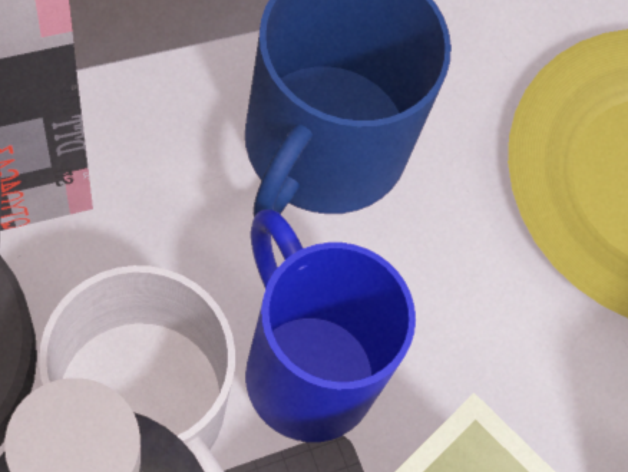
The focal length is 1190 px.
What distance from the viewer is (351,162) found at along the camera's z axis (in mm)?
572

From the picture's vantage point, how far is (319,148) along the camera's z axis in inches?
22.14

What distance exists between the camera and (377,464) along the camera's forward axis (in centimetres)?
57.9

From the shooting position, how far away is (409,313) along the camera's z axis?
50.5 cm

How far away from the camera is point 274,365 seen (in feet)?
1.65

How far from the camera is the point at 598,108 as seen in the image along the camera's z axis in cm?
66.7

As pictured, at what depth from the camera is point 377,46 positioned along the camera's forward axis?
628 mm

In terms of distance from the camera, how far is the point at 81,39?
5.422 feet

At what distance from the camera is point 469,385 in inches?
23.65
